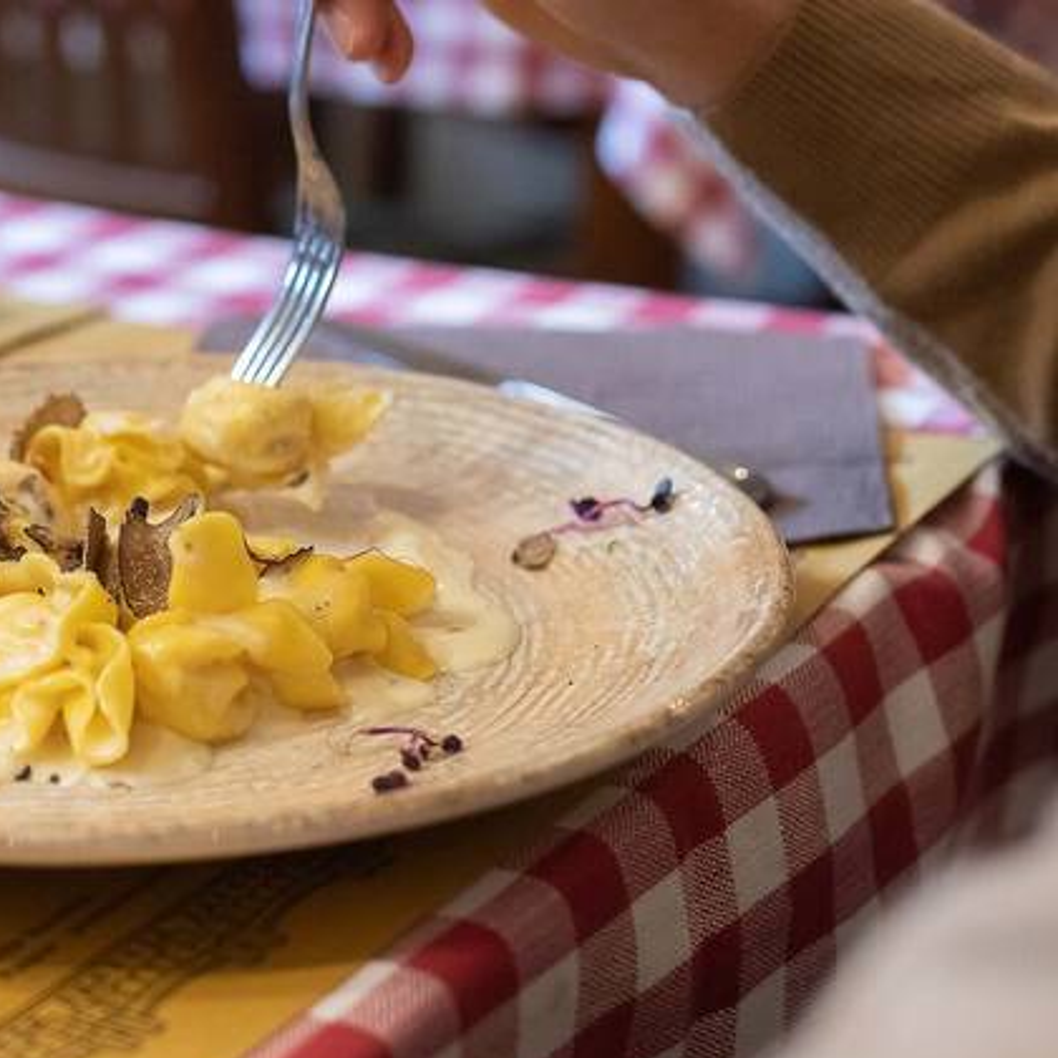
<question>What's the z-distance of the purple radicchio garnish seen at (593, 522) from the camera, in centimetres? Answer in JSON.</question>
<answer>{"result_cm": 76.7}</answer>
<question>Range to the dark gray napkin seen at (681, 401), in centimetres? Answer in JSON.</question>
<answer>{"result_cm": 87.5}</answer>
